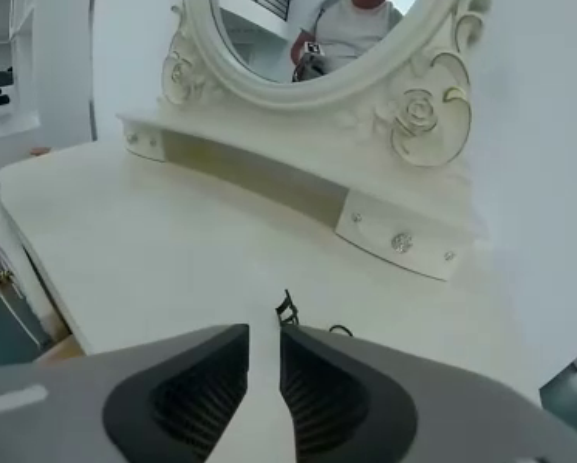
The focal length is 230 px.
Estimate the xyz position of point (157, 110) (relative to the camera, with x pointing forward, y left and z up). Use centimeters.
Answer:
(51.3, 34.2, 31.7)

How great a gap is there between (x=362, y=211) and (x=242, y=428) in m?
0.289

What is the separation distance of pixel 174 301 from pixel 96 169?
1.315 ft

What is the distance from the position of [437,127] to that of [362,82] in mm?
141

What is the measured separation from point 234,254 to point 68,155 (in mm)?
554

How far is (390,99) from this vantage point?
13.41 inches

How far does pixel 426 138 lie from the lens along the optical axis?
343 mm

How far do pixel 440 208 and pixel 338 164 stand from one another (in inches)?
6.48

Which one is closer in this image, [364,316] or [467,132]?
[364,316]

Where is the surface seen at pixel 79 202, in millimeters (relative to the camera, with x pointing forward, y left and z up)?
(303, 347, 45)

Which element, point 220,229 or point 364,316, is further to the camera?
point 220,229

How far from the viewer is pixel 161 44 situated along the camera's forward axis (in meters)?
0.522

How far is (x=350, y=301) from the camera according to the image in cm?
26.2

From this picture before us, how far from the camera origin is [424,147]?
0.350 m

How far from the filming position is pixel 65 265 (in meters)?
0.209

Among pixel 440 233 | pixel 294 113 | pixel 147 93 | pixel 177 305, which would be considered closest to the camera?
pixel 177 305

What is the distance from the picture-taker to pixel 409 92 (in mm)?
322

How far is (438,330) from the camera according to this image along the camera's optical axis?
0.799 feet

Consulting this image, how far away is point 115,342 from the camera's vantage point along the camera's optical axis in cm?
16.7

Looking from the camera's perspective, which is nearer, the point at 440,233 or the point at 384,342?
the point at 384,342

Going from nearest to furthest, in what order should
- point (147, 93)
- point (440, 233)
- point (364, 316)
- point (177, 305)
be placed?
point (177, 305) → point (364, 316) → point (440, 233) → point (147, 93)

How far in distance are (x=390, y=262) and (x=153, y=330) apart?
311 millimetres

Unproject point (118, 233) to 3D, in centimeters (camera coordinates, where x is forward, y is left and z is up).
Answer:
(27.2, 23.1, -0.5)
